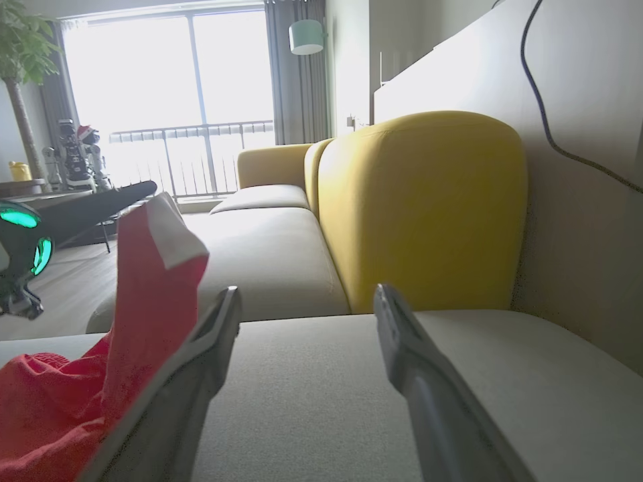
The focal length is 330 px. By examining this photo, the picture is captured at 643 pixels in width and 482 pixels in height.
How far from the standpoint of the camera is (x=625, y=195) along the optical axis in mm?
440

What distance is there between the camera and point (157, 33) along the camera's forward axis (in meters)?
3.57

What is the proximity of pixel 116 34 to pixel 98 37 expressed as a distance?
198mm

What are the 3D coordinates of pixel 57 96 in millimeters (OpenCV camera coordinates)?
(-2761, -1529, 3352)

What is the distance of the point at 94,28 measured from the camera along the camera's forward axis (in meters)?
3.48

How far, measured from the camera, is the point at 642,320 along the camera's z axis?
0.48m

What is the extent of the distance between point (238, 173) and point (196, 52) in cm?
174.1

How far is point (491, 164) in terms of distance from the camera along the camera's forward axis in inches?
22.86

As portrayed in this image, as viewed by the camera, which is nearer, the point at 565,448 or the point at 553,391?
the point at 565,448

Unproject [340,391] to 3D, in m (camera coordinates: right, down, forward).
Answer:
(0.020, 0.156, 0.333)

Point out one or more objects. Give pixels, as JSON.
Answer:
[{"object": "white band", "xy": [171, 235]}]

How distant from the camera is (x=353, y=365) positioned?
377 millimetres

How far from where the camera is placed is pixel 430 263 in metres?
0.62

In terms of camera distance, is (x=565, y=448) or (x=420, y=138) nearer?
(x=565, y=448)

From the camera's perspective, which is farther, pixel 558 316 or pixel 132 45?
pixel 132 45

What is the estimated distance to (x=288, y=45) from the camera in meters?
3.55

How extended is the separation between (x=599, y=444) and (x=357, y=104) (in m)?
2.14

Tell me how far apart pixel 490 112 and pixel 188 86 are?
3779 millimetres
